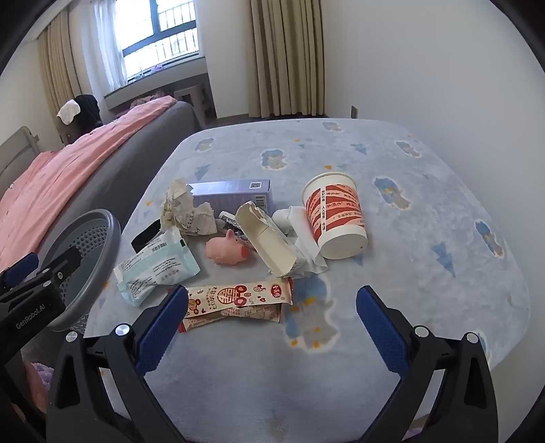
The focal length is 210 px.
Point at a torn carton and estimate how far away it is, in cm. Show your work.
Location: (273, 246)
Edge pixels: (254, 248), (279, 229)
Size in pixels = √((279 - 254)² + (248 - 229)²) = 31 px
Physical size ≈ 3.0 cm
Distance from the camera = focal length · physical size / size in pixels = 210 · 3.0 / 31 = 20.3 cm
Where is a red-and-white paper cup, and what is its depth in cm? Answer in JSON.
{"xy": [330, 196], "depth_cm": 21.7}
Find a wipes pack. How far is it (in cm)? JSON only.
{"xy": [165, 262], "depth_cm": 21.4}
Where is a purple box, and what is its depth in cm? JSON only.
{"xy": [228, 196], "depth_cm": 26.6}
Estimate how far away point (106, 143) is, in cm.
51.7
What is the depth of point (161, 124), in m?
0.755
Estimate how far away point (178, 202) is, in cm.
21.7
